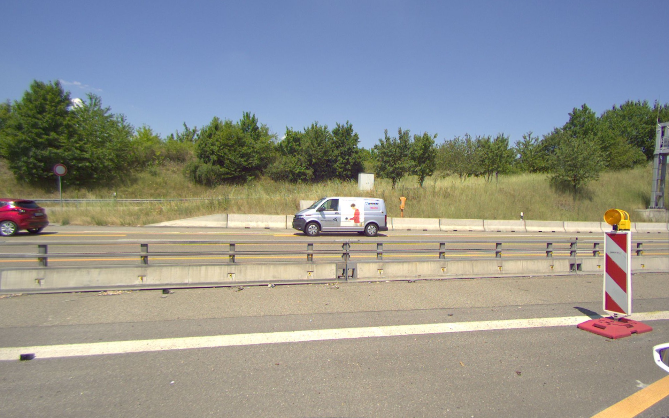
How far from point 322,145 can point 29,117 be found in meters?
30.1

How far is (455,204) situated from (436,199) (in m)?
1.54

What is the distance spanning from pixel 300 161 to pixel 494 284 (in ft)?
123

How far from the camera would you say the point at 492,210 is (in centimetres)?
2837

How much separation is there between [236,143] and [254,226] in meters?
21.4

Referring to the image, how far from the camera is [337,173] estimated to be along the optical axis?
151 ft

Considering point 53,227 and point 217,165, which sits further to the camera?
point 217,165

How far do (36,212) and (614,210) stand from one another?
136 feet

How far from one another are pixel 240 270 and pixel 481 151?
35.6m

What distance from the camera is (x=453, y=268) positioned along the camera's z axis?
25.3ft

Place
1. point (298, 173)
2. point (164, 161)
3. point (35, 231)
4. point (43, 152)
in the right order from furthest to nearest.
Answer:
point (298, 173)
point (164, 161)
point (43, 152)
point (35, 231)

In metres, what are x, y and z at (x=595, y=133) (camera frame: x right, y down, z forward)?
(30.77, -8.86, 40.81)

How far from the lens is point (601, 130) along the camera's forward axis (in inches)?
1606

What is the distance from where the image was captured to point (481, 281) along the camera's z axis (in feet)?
23.4

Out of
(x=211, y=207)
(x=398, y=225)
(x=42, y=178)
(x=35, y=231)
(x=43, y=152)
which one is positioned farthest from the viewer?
(x=42, y=178)

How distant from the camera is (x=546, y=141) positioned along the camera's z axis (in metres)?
43.8

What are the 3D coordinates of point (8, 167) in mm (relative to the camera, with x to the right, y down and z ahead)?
(-28937, -3771, 30199)

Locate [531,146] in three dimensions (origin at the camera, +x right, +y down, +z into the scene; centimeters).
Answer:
(2416, -780, 4266)

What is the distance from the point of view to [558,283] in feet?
23.3

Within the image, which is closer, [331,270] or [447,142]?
[331,270]

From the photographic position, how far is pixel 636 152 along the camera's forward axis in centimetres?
4334

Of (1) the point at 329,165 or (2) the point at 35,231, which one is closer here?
(2) the point at 35,231

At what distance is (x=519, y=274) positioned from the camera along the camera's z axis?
8044 mm
